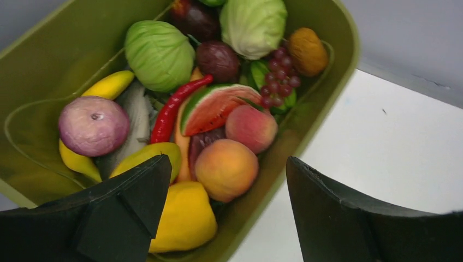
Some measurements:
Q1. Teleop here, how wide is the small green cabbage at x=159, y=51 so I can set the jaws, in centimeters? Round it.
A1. 9 cm

